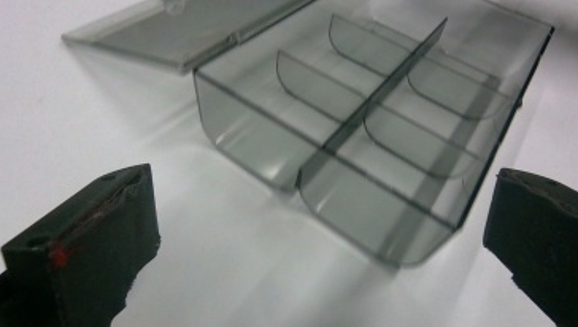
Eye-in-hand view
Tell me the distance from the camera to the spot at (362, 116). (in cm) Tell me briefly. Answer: I'd estimate 19.1 centimeters.
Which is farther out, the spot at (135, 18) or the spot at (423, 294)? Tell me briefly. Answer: The spot at (135, 18) is more distant.
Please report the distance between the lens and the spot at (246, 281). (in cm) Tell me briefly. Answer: It's 13.7 centimeters away.
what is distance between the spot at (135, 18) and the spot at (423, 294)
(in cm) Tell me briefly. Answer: That's roughly 25.2 centimeters.
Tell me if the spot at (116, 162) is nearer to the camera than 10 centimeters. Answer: no
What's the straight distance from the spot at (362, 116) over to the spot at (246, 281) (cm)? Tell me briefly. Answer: They're about 10.8 centimeters apart.
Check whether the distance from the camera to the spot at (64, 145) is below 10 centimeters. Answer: no
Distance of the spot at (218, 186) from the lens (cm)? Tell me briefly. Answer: Depth: 16.4 centimeters.
